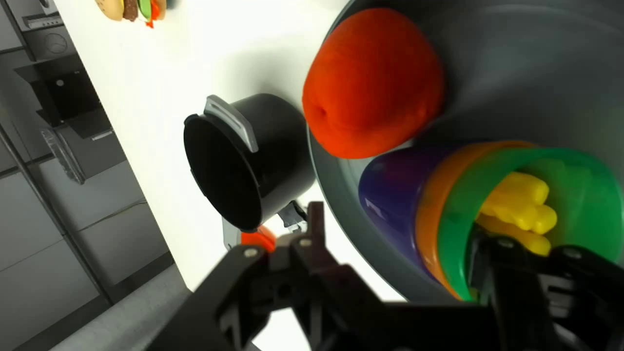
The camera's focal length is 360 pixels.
* **the orange cup located at (428, 231) compared to pixel (478, 284), nearer:** Pixel (478, 284).
* **farther from lens, the green cup located at (450, 219) or pixel (68, 232):** Pixel (68, 232).
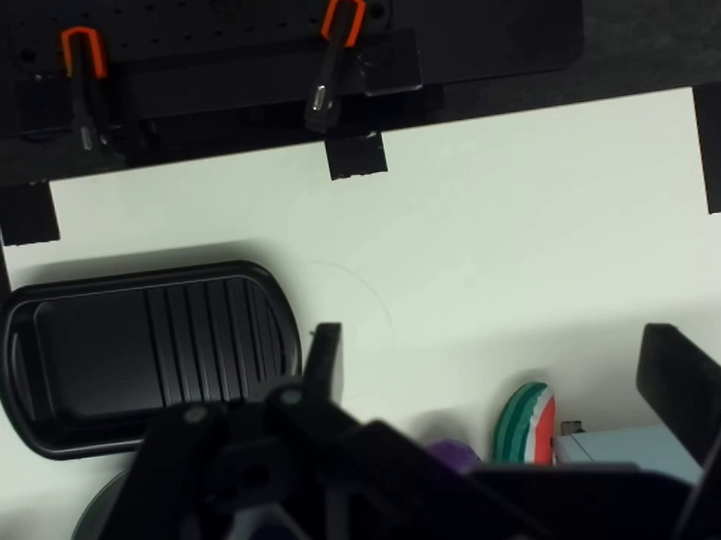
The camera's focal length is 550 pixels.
* **the table located at (500, 226) compared to pixel (604, 472), nearer:** Pixel (604, 472).
